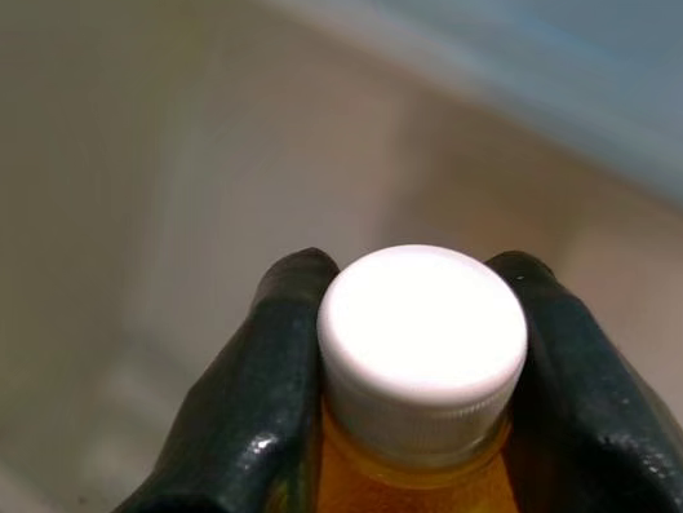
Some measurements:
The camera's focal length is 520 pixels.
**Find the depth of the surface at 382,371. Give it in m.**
Approximately 0.062 m.

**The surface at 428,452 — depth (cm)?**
Estimated at 6.6 cm.

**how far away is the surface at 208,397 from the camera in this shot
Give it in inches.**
Its depth is about 2.4 in.

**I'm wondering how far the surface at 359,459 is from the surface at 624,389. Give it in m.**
Just about 0.034 m.

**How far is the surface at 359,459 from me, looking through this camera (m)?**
It's about 0.070 m away.

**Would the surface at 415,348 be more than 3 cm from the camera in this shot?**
Yes.

